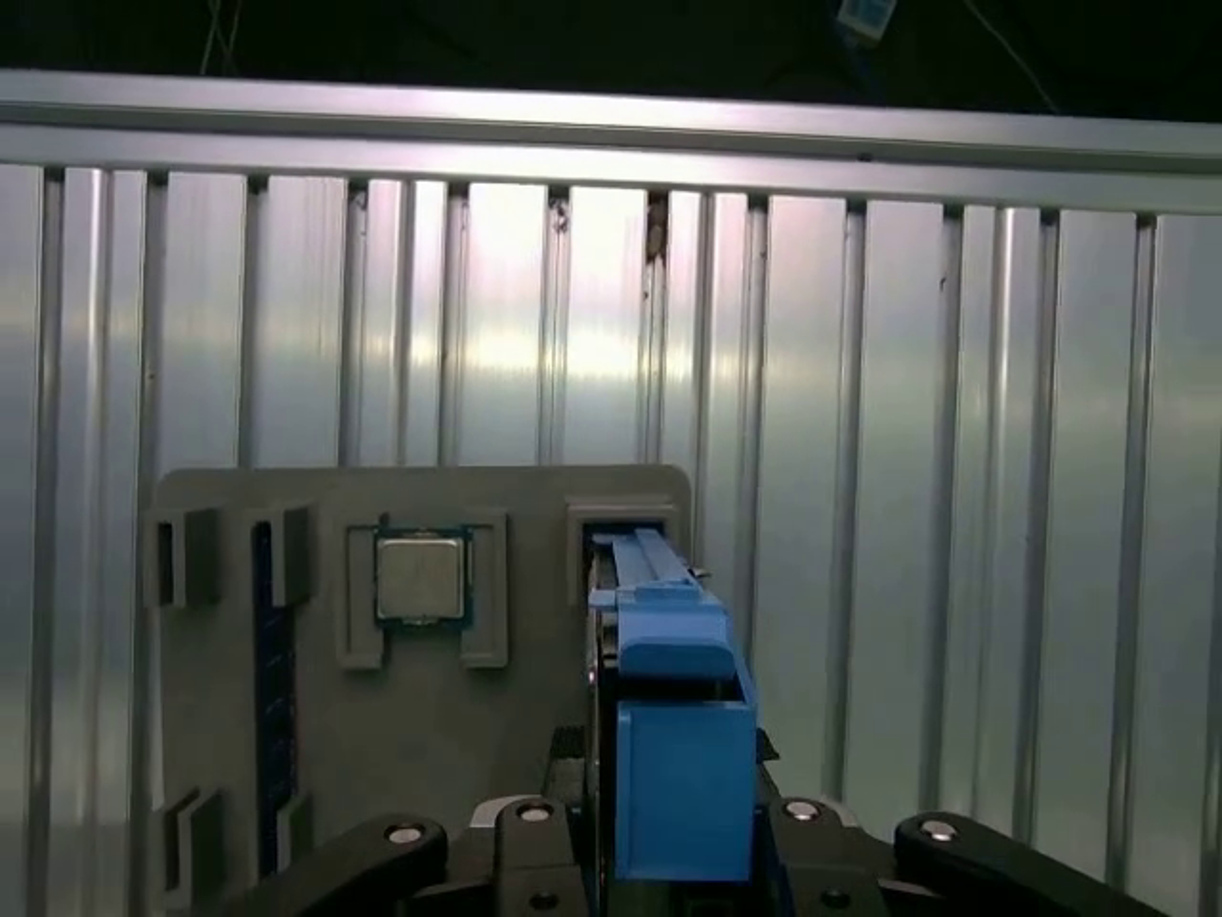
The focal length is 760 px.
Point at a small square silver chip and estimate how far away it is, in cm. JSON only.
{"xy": [417, 568], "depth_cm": 28.2}
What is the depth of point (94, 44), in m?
1.111
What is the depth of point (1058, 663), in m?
0.309
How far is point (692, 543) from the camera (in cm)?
30.3
